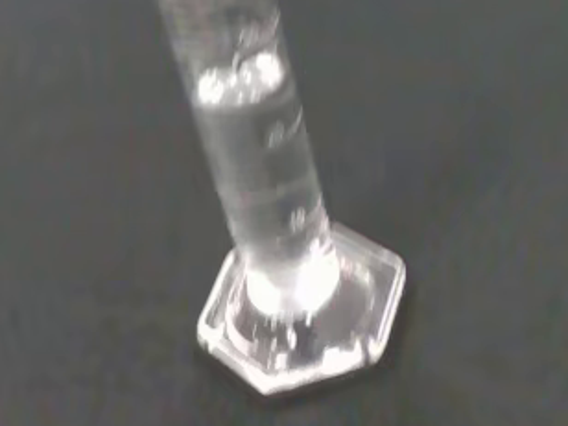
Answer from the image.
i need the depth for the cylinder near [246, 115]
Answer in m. about 0.273 meters
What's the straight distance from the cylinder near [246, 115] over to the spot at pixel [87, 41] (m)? about 0.217 meters
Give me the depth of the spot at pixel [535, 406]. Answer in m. about 0.291 meters
